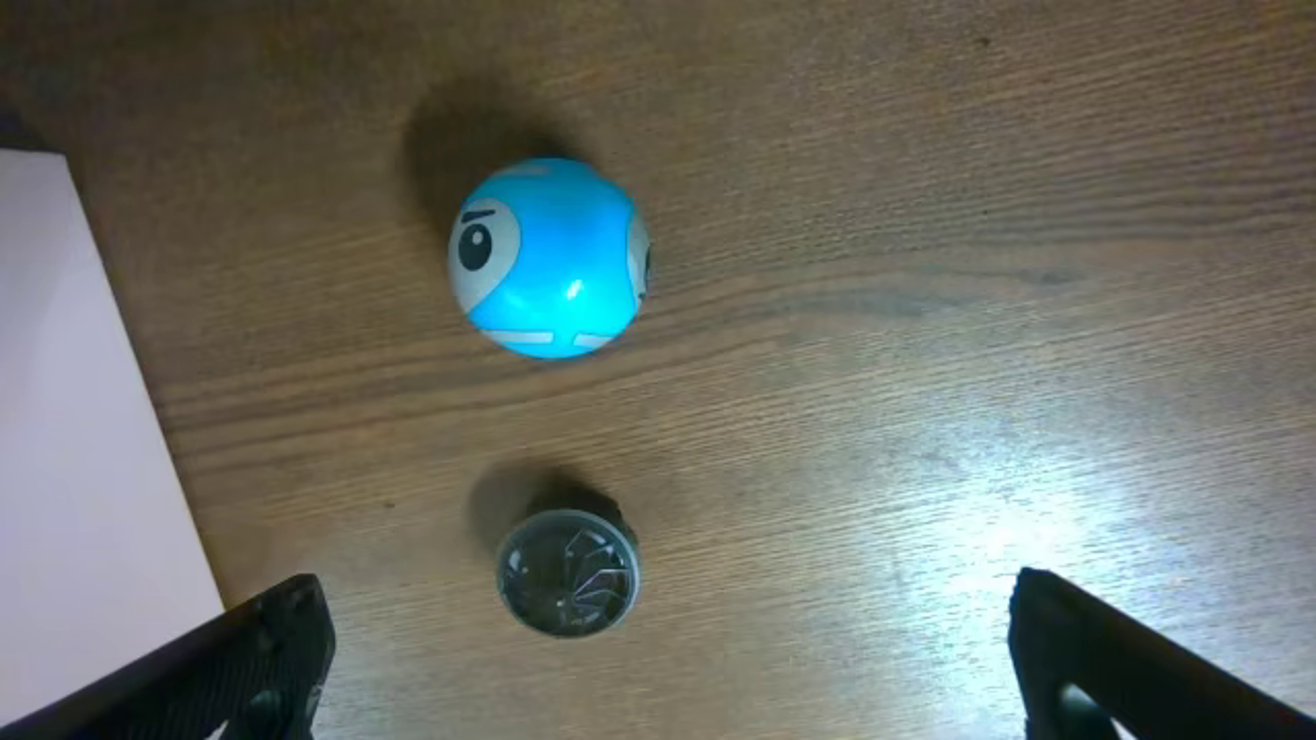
<question>Where in the image do you see a blue ball, and how far from the camera (in centimeters)?</question>
<answer>(547, 260), 18 cm</answer>
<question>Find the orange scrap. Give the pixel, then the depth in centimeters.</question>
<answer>not found</answer>
<question>The small dark round puck less wide than 3 cm?</question>
<answer>nope</answer>
